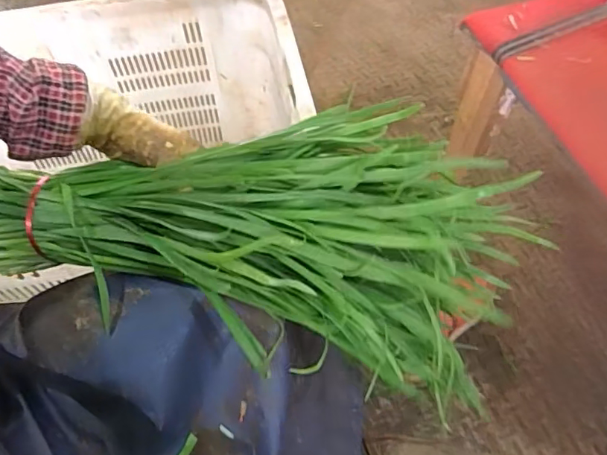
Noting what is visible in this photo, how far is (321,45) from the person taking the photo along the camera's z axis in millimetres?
1345

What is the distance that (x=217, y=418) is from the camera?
450mm

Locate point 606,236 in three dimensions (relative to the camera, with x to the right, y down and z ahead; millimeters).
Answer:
(615, 19, 1021)

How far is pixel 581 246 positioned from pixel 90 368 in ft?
3.127

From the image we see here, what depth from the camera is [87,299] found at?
44.5 cm

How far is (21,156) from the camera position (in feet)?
1.371

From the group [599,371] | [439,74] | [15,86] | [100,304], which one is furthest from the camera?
[439,74]

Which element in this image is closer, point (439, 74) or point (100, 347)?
point (100, 347)

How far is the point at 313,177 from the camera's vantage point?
41.7 centimetres

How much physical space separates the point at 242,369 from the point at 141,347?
9.6cm

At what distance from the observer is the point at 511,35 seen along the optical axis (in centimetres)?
74.1

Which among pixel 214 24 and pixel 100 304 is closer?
pixel 100 304

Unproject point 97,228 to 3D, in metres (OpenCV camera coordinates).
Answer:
(-0.175, 0.001, 0.416)

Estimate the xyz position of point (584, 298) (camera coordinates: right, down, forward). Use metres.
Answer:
(0.536, 0.136, 0.955)

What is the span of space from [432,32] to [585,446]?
1054mm

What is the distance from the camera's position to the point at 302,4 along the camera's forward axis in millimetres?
1417

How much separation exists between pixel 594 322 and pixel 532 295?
120 mm

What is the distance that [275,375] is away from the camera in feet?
1.497

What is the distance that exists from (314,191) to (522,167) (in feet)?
2.890

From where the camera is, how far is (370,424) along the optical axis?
2.654 feet

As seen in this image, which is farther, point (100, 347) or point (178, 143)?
point (178, 143)

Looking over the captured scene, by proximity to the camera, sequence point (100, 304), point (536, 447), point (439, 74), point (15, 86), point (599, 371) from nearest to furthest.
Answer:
point (15, 86) < point (100, 304) < point (536, 447) < point (599, 371) < point (439, 74)

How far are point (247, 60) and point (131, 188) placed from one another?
58.8 cm
